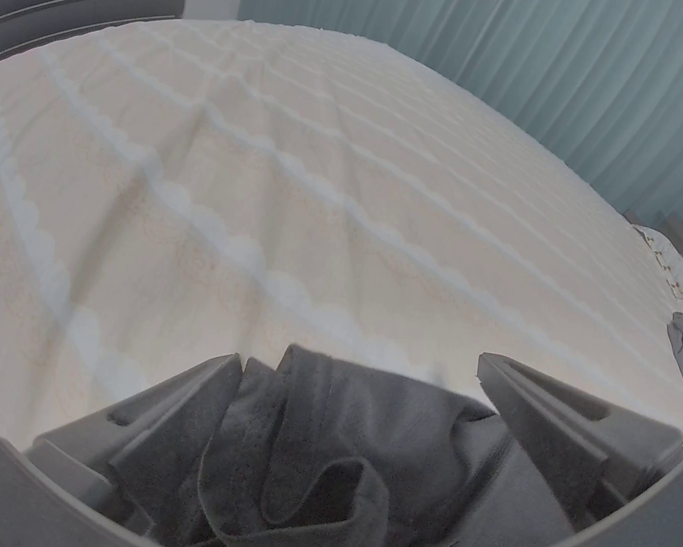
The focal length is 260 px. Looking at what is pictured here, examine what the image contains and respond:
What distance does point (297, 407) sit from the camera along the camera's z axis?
0.098 meters

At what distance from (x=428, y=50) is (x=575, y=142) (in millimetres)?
932

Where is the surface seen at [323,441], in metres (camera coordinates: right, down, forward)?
(-0.007, 0.065, 0.093)

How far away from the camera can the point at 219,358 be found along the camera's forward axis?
3.49 inches

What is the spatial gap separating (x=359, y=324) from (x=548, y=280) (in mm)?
214

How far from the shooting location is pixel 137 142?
0.136 m

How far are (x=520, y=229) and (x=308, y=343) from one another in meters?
0.262

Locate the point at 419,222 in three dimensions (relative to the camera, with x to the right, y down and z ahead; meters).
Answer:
(0.059, -0.038, 0.190)

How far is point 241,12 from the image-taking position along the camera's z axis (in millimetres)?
1285

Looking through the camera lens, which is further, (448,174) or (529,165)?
(529,165)

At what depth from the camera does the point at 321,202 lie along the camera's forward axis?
16.5 cm

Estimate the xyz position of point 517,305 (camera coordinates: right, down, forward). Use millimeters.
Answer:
(135, 29, 178)

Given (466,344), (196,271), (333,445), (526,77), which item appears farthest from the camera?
(526,77)

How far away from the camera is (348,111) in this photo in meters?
0.266

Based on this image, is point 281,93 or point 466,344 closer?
point 466,344

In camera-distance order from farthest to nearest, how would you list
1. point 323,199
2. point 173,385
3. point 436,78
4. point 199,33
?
point 436,78, point 199,33, point 323,199, point 173,385

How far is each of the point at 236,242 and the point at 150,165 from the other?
8.0 centimetres

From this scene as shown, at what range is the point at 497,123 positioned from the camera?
61.9 cm

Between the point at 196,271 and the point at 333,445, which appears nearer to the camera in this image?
the point at 333,445

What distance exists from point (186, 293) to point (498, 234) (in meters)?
0.251

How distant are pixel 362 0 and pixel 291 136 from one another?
5.215 feet

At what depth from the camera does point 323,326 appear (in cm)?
12.2

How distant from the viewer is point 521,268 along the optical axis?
208mm
